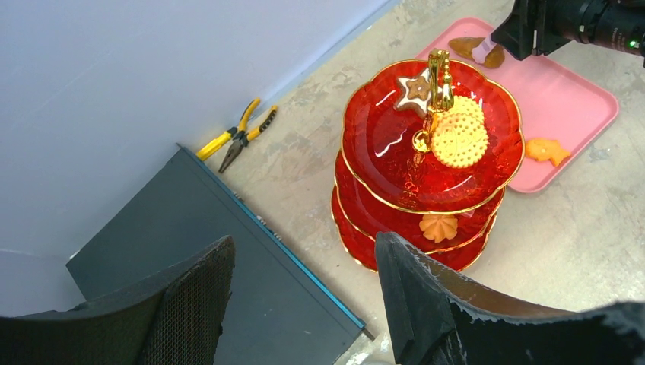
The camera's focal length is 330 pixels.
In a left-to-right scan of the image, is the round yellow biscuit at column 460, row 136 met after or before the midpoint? after
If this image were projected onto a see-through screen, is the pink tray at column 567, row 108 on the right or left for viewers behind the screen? left
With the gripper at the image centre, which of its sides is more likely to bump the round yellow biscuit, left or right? right
